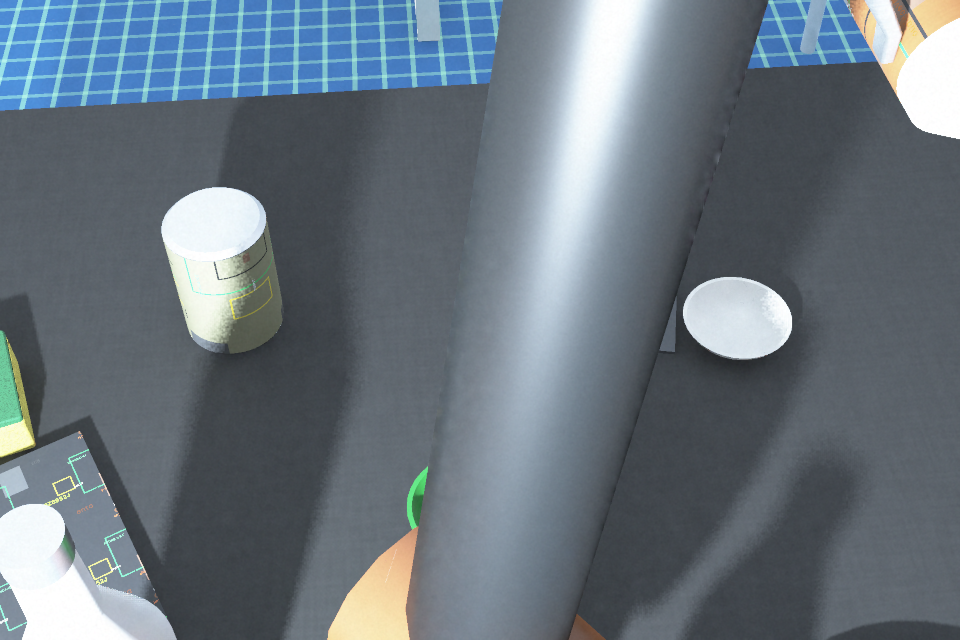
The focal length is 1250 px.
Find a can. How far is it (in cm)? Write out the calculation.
Position in the image: (224, 269)
Endpoints: (205, 189), (245, 351)
Size in the image = √((245 − 205)² + (351 − 189)²) = 167 px
Physical size ≈ 12.5 cm
Depth = focal length × physical size ÷ size in the image = 1250 × 12.5 ÷ 167 = 93.6 cm
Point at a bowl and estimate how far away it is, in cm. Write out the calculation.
Position in the image: (737, 318)
Endpoints: (684, 318), (791, 318)
Size in the image = 791 − 684 = 107 px
Physical size ≈ 8.0 cm
Depth = focal length × physical size ÷ size in the image = 1250 × 8.0 ÷ 107 = 93.5 cm
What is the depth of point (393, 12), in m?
2.459
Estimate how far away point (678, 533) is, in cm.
84.7
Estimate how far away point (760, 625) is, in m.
0.802
